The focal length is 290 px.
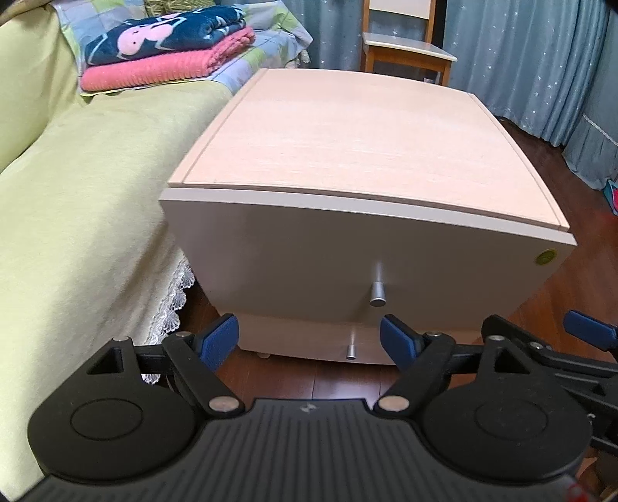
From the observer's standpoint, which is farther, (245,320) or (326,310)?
(245,320)

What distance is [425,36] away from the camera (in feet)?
3.742

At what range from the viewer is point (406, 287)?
11.13 inches

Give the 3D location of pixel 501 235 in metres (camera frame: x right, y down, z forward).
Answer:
(0.163, -0.014, 0.208)

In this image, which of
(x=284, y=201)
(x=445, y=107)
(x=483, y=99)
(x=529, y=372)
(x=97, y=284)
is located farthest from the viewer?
(x=483, y=99)

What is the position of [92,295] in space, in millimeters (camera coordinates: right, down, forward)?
(-287, 57, 296)

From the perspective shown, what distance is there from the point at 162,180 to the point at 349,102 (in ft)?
1.062

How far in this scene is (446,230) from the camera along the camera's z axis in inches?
8.46

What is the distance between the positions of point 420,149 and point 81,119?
0.792 meters

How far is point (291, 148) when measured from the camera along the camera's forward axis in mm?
261

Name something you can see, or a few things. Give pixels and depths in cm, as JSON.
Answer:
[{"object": "pale wood bedside cabinet", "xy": [348, 155], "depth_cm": 25.6}, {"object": "silver knob", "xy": [377, 295], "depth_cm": 26.6}, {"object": "yellow-green cover", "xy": [77, 201], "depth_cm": 31.4}]

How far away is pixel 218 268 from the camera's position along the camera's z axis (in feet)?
0.946

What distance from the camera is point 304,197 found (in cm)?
22.2

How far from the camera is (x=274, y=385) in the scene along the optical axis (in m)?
0.562

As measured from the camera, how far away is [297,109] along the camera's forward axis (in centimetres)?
31.8

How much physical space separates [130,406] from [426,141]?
1.064 ft

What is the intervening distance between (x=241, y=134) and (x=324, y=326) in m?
0.262

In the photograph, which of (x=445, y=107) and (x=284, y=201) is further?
(x=445, y=107)
